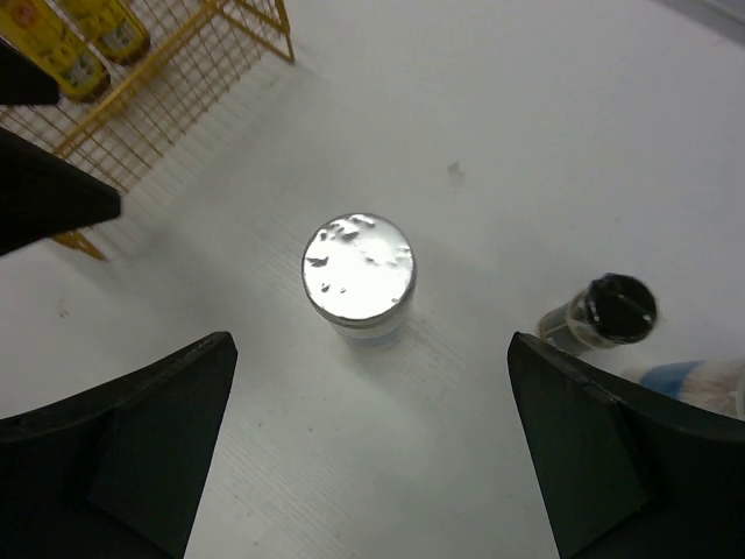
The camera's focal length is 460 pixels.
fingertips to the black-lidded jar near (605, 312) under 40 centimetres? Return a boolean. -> True
